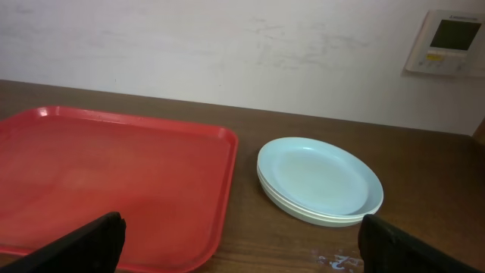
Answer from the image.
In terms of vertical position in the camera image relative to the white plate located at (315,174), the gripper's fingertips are further down.
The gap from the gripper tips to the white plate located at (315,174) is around 33.7 centimetres.
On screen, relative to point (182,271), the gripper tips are higher.
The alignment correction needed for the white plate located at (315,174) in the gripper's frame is 12.3 centimetres to the right and 15.6 centimetres down.
